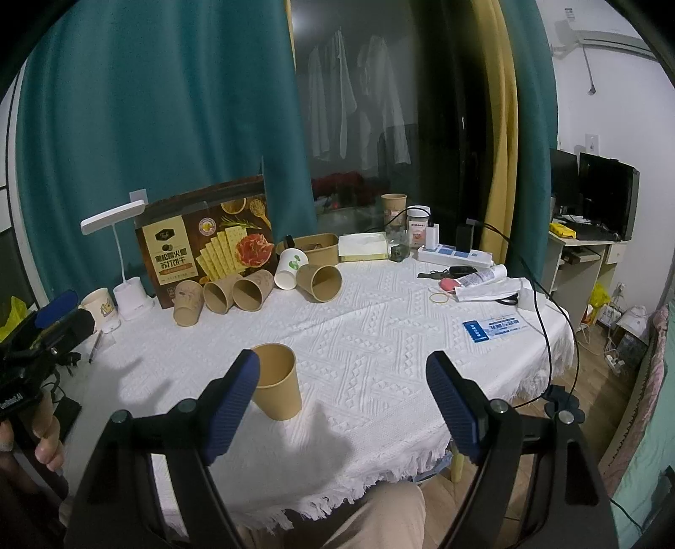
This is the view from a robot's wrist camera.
> does pixel 425,421 sit closer to the lens than pixel 137,331 does
Return a boolean.
true
> How far away does pixel 165,120 sit from the point where this was shot in cm?
44.3 cm
> How far back from the lens is pixel 406,131 in cm?
120.7 cm
> Which of these two is further from the camera: pixel 456,388, pixel 279,319?
pixel 279,319
> Straight-line distance, pixel 357,95 to pixel 406,131 in cm?
33.5 cm
> Quick check: how far is pixel 165,120 from pixel 137,331 in cm?
52.6 cm
